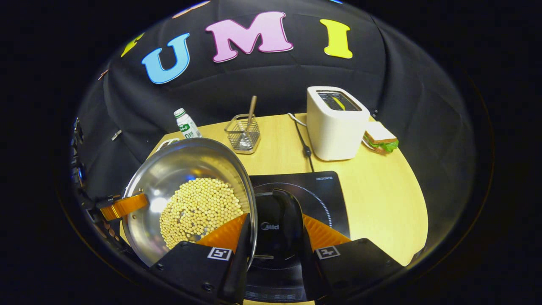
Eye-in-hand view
closest between the cooktop at column 326, row 192 and the spot at pixel column 366, row 90: the cooktop at column 326, row 192
closest to lens, the spot at pixel column 225, row 238 or the spot at pixel column 236, row 136: the spot at pixel column 225, row 238
the spot at pixel column 233, row 67 depth estimate: 0.486 m
estimated 3D distance, the spot at pixel column 233, row 67 to the cooktop at column 326, row 192: 0.671 m
farther one between the spot at pixel column 259, row 67 and the spot at pixel column 247, row 112: the spot at pixel column 247, row 112
